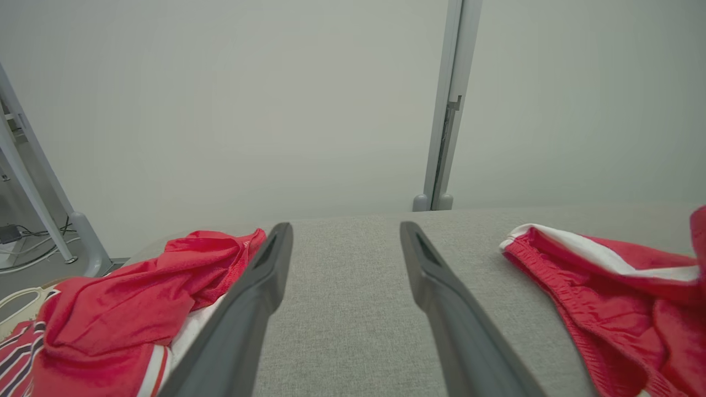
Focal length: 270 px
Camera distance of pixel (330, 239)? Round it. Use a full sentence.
Pixel (330, 239) sits 38 cm from the camera.

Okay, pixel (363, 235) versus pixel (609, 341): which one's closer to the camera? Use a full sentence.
From the camera's viewpoint, the closer of pixel (363, 235) and pixel (609, 341) is pixel (609, 341).

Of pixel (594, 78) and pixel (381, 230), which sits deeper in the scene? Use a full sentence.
In this photo, of pixel (594, 78) and pixel (381, 230), the more distant one is pixel (594, 78).

